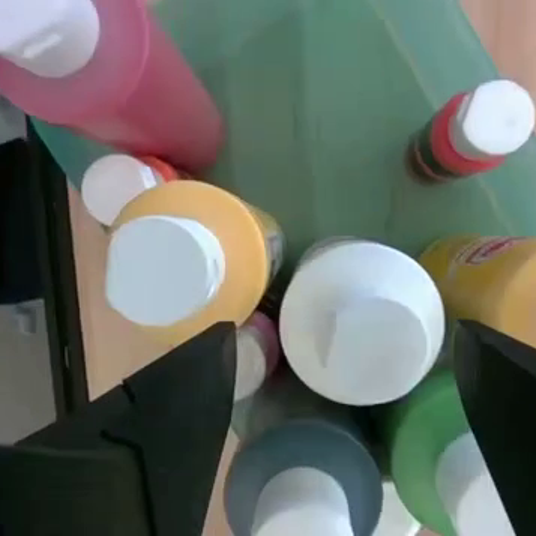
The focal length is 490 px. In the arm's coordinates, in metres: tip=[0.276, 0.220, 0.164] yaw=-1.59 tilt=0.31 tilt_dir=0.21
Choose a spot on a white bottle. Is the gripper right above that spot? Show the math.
White bottle: pixel (364, 316)
Where the gripper would land: (356, 334)
Error right in the picture ≈ 0.002 m
Error up in the picture ≈ 0.004 m
Picture right, in the arm's axes = (cos(yaw), sin(yaw)) = (cos(-1.59), sin(-1.59)) = (-0.019, -1.000)
Picture up, in the arm's axes = (-sin(yaw), cos(yaw)) = (1.000, -0.019)
Move = error right × picture right + error up × picture up = 0.002 × (-0.019, -1.000) + 0.004 × (1.000, -0.019) = (0.004, -0.002) m
New position = tip + move = (0.276, 0.220) + (0.004, -0.002) = (0.280, 0.218) m
Length of the move = √(0.004² + (-0.002)²) = 0.004 m
Lined up (within 0.02 m)? 0.004 < 0.02, so yes
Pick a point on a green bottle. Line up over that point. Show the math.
Green bottle: pixel (437, 463)
Where the gripper would land: (356, 334)
Error right in the picture ≈ 0.025 m
Error up in the picture ≈ -0.043 m
Picture right, in the arm's axes = (cos(yaw), sin(yaw)) = (cos(-1.59), sin(-1.59)) = (-0.019, -1.000)
Picture up, in the arm's axes = (-sin(yaw), cos(yaw)) = (1.000, -0.019)
Move = error right × picture right + error up × picture up = 0.025 × (-0.019, -1.000) + (-0.043) × (1.000, -0.019) = (-0.043, -0.024) m
New position = tip + move = (0.276, 0.220) + (-0.043, -0.024) = (0.233, 0.196) m
Length of the move = √((-0.043)² + (-0.024)²) = 0.049 m
Lined up before moving (within 0.02 m)? 0.049 ≥ 0.02, so no
